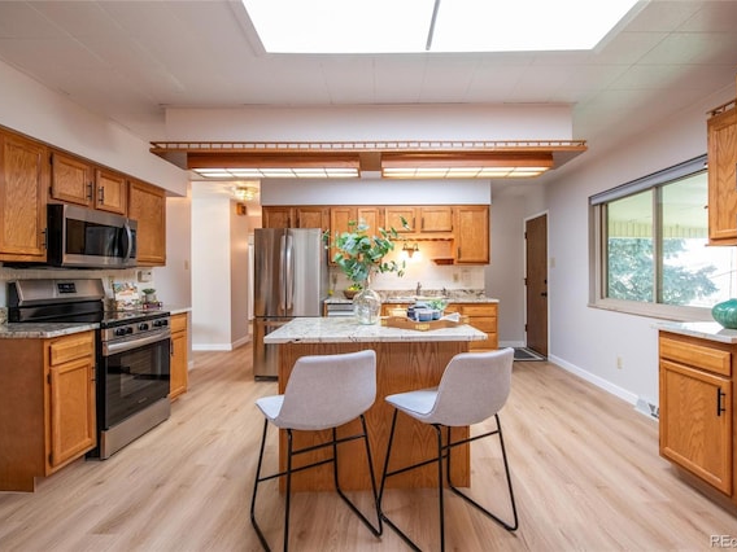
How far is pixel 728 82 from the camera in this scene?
250cm

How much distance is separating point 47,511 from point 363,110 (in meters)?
3.07

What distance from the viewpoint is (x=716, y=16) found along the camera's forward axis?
73.4 inches

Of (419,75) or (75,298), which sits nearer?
(419,75)

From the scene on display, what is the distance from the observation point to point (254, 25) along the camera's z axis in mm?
1997

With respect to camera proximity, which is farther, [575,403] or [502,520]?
[575,403]

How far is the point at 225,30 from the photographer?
205cm

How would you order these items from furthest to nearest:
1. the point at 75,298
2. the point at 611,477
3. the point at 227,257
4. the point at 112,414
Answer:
the point at 227,257 → the point at 75,298 → the point at 112,414 → the point at 611,477

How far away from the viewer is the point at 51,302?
2892 millimetres

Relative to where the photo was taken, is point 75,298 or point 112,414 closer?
point 112,414

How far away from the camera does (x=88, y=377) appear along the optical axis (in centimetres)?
251

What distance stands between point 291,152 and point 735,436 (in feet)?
10.0

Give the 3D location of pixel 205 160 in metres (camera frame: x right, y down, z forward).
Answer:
(-1.19, -0.85, 2.88)

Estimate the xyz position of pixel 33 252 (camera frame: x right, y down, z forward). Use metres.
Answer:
(-2.17, -0.16, 2.57)

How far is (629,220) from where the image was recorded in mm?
3761

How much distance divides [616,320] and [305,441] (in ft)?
10.6

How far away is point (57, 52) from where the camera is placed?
2.27 meters

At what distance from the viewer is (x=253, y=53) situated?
2.24 m

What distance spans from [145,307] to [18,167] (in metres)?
1.50

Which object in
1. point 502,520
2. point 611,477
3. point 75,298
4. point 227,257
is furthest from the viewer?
point 227,257

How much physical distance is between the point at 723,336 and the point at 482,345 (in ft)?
9.42

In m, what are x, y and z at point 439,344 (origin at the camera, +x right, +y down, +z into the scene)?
(0.40, 0.38, 2.15)

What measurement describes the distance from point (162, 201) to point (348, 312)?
230cm
